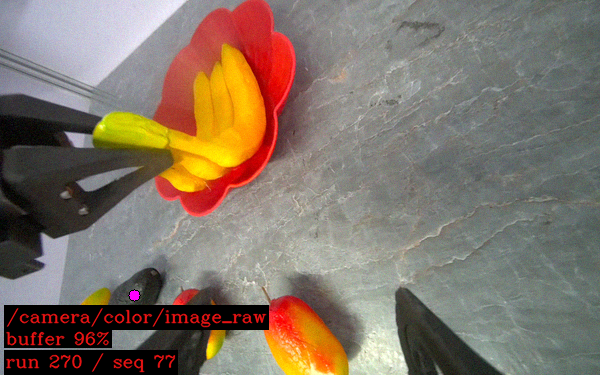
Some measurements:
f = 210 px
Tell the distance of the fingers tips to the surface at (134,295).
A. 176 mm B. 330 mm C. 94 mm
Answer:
B
